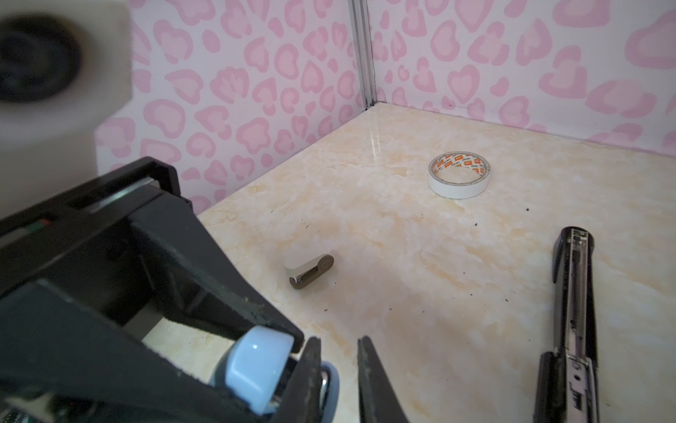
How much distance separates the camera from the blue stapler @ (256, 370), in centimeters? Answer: 7.9cm.
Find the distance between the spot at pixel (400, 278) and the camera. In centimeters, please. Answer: 30.5cm.
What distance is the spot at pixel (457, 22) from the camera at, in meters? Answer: 0.488m.
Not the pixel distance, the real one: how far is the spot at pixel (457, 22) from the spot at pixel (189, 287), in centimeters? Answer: 62.5cm.
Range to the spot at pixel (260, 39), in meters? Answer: 0.542m.
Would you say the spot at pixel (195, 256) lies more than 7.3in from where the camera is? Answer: Nope.
